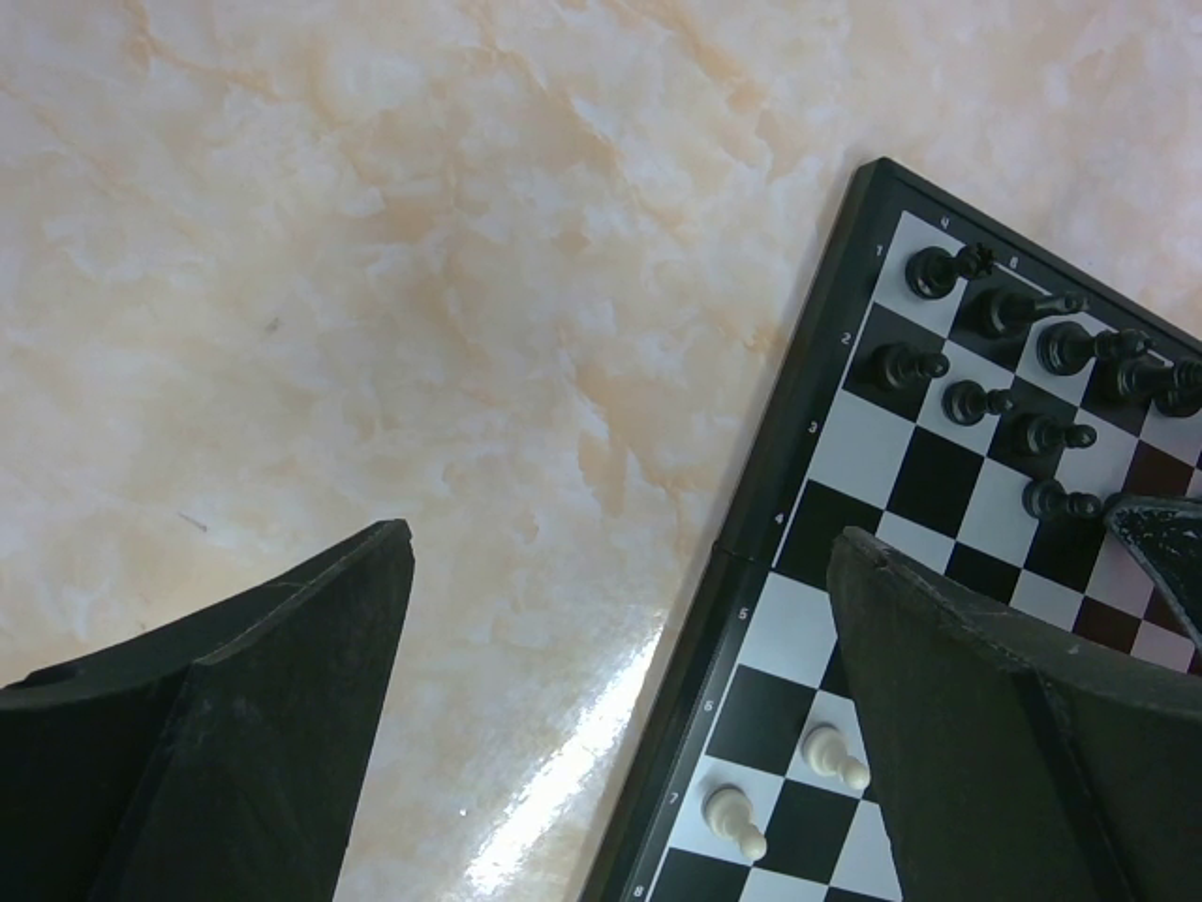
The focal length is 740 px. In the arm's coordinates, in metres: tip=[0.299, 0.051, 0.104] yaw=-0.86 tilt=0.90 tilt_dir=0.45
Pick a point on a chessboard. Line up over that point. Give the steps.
Chessboard: pixel (932, 299)
Spot straight below the gripper: (534, 509)
Error right in the picture ~ 0.133 m
Error up in the picture ~ 0.069 m
Picture right, in the arm's axes = (cos(yaw), sin(yaw)) = (cos(-0.86), sin(-0.86)) = (0.652, -0.758)
Picture up, in the arm's axes = (-sin(yaw), cos(yaw)) = (0.758, 0.652)
Move = error right * picture right + error up * picture up = 0.133 * (0.652, -0.758) + 0.069 * (0.758, 0.652) = (0.139, -0.056) m
Target = tip + move = (0.299, 0.051) + (0.139, -0.056) = (0.438, -0.005) m
Distance to move = sqrt(0.139**2 + (-0.056)**2) = 0.150 m
Lined up before moving (within 0.02 m)? 0.150 >= 0.02, so no
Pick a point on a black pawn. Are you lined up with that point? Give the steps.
Black pawn: pixel (966, 403)
Spot straight below the gripper: (534, 509)
Error right in the picture ~ 0.144 m
Error up in the picture ~ 0.034 m
Picture right, in the arm's axes = (cos(yaw), sin(yaw)) = (cos(-0.86), sin(-0.86)) = (0.652, -0.758)
Picture up, in the arm's axes = (-sin(yaw), cos(yaw)) = (0.758, 0.652)
Move = error right * picture right + error up * picture up = 0.144 * (0.652, -0.758) + 0.034 * (0.758, 0.652) = (0.120, -0.087) m
Target = tip + move = (0.299, 0.051) + (0.120, -0.087) = (0.419, -0.036) m
Distance to move = sqrt(0.120**2 + (-0.087)**2) = 0.148 m
Lined up (within 0.02 m)? 0.148 >= 0.02, so no
